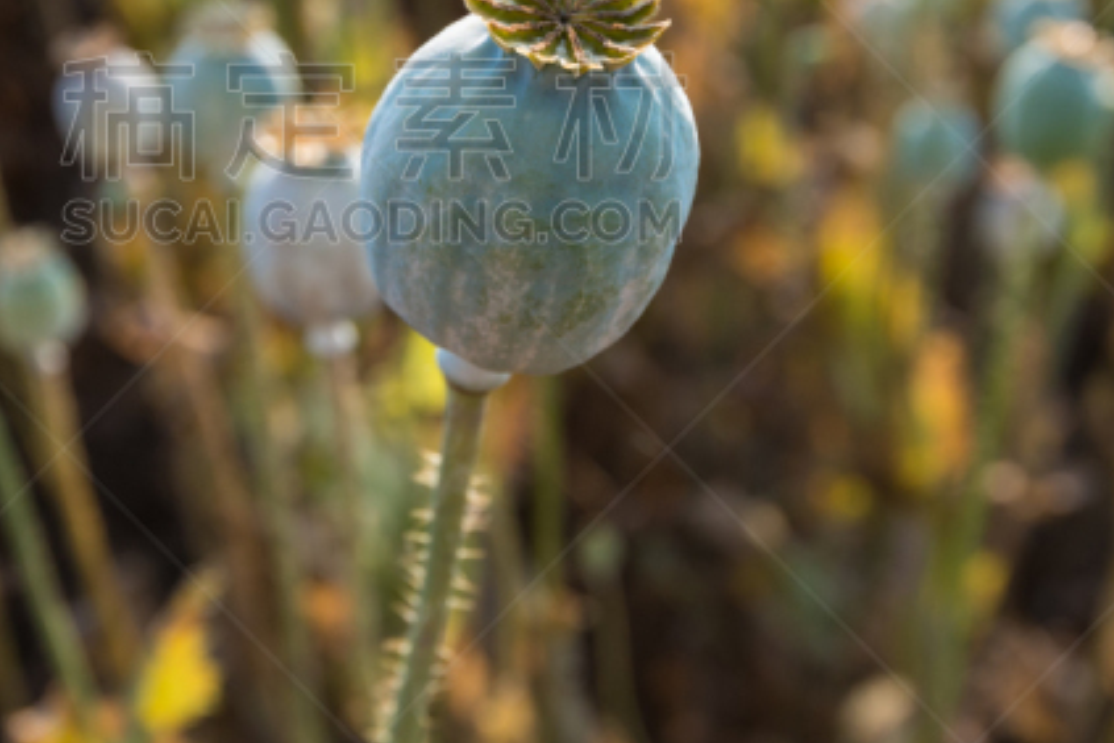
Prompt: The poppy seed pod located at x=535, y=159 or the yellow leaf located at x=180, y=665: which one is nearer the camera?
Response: The poppy seed pod.

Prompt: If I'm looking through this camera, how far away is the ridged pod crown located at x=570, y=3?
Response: 25.9 cm.

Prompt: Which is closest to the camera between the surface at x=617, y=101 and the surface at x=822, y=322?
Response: The surface at x=617, y=101.

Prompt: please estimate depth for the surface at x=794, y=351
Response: 68.1 cm.

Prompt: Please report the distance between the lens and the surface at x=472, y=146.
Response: 27.4 cm.

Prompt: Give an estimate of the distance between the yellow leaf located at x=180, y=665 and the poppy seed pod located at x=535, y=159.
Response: 25.3 cm.

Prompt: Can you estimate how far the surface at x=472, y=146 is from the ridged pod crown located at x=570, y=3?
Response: 2.5 cm.

